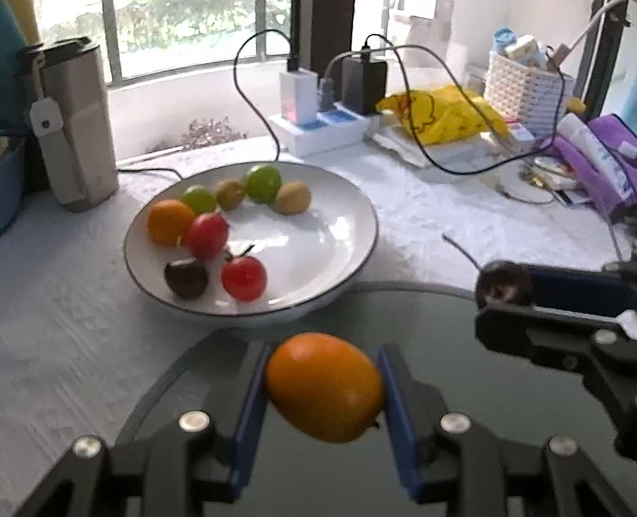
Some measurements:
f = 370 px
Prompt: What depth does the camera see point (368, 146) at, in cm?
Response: The depth is 40.2 cm.

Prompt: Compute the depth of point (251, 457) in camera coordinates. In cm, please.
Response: The depth is 7.9 cm.

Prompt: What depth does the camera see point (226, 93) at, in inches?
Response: Roughly 64.7 in from the viewpoint.

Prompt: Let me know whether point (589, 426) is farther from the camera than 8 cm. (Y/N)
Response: Y

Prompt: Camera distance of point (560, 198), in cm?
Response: 33.4 cm or so.

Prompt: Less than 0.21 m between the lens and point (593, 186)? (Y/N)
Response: N

